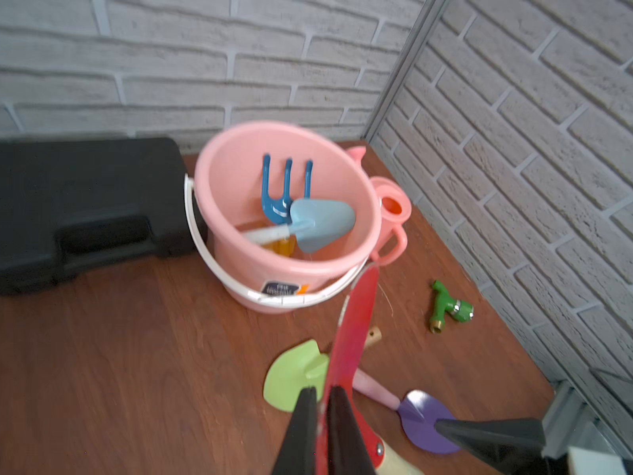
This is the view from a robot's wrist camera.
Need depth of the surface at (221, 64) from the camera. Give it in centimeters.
Approx. 47.9 centimeters

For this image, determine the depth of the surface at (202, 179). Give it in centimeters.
Approx. 27.9 centimeters

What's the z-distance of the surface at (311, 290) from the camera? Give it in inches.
Approx. 13.1 inches

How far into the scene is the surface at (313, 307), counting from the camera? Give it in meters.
Approx. 0.431 meters

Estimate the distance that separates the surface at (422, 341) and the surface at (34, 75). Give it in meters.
Approx. 0.695 meters

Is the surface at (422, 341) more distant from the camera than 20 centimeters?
Yes

